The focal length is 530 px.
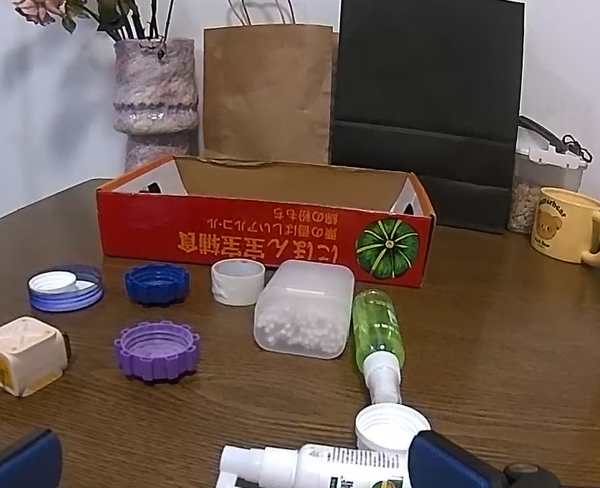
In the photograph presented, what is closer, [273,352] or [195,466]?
[195,466]

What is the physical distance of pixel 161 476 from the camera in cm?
24.7

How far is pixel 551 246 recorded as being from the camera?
25.74 inches

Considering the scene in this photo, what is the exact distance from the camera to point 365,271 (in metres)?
0.515

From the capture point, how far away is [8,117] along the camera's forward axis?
3.167 ft

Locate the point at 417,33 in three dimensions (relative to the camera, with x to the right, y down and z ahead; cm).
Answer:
(16.7, -29.5, 69.1)

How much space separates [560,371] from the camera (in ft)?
1.244

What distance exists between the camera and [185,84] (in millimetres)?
796

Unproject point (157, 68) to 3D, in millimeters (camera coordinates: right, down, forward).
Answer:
(-209, -271, 759)

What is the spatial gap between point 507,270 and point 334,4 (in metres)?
0.499

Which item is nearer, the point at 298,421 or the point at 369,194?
the point at 298,421

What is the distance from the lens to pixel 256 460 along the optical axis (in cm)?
23.8

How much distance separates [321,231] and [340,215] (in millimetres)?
25

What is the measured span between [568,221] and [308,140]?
39.4 cm

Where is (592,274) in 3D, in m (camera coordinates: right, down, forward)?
(0.378, 0.028, 0.611)

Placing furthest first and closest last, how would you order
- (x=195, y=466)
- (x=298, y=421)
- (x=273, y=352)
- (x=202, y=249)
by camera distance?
1. (x=202, y=249)
2. (x=273, y=352)
3. (x=298, y=421)
4. (x=195, y=466)

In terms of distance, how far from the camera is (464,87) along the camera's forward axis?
27.39 inches

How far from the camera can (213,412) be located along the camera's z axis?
0.304 m

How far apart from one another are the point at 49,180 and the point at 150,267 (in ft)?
2.163

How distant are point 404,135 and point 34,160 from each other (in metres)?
0.730

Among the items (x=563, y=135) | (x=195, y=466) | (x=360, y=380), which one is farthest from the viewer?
(x=563, y=135)

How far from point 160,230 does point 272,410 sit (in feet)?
0.892
